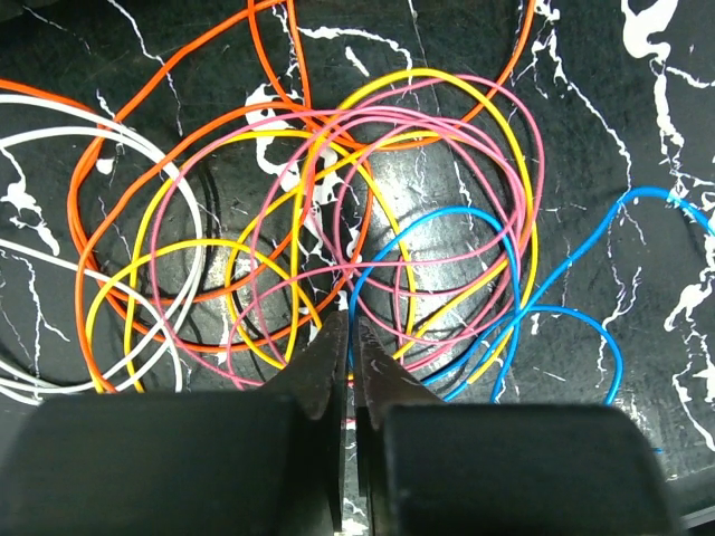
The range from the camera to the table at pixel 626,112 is 15.1 centimetres.
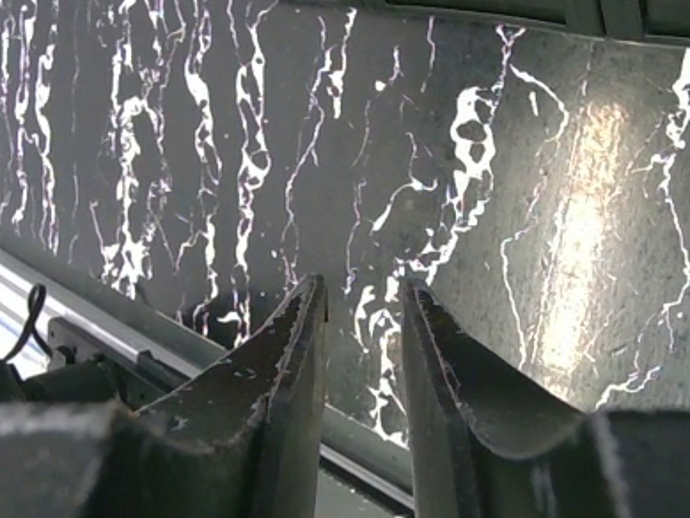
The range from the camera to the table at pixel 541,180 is 31.7 centimetres.
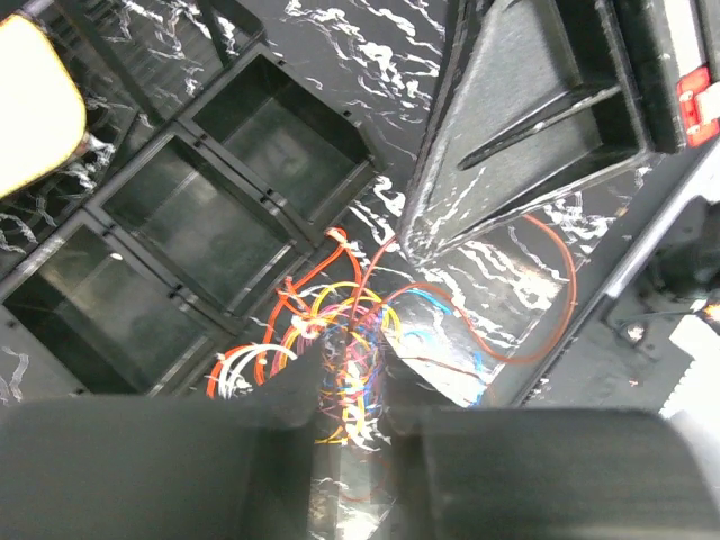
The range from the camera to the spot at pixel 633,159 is 13.1 centimetres.
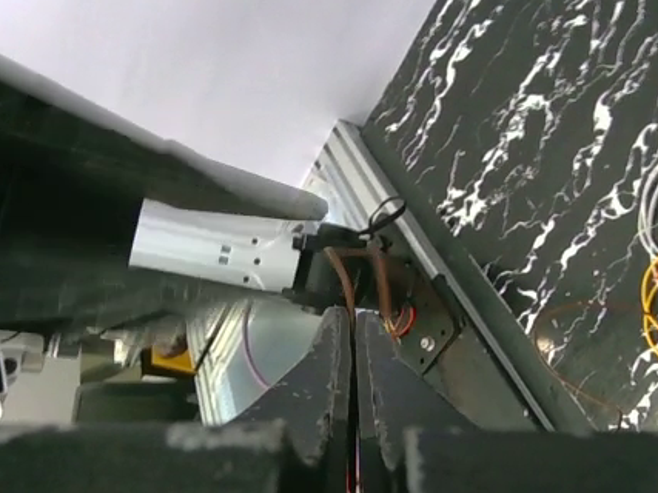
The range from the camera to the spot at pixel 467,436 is 3.4 centimetres.
